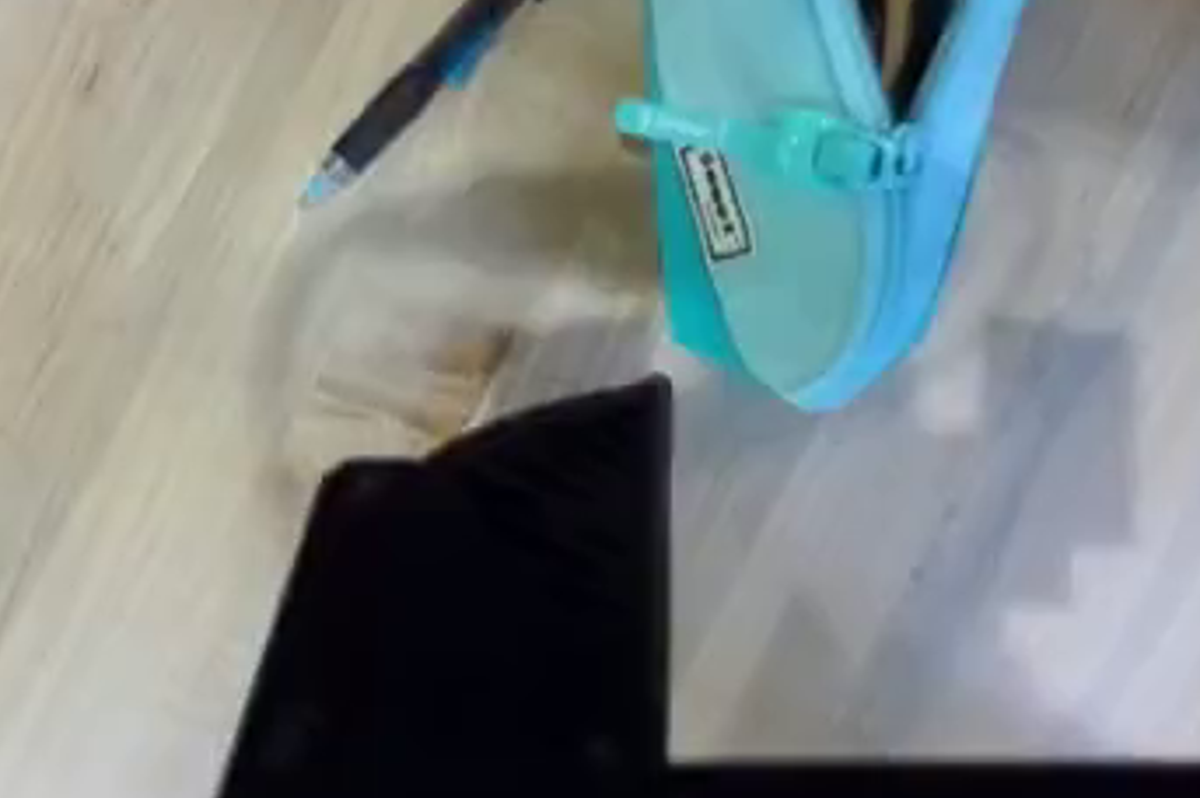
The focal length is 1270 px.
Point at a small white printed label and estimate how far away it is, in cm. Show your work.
Pixel: (729, 243)
Opposite edges: (701, 149), (732, 257)
Size in the image = √((732 − 701)² + (257 − 149)²) = 112 px
True size ≈ 2.9 cm
Distance = focal length × true size ÷ size in the image = 1270 × 2.9 ÷ 112 = 32.9 cm
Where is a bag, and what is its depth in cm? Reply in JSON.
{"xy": [813, 183], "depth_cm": 30.2}
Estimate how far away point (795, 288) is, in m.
0.322
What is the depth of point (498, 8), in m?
0.374
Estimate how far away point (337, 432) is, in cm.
37.7
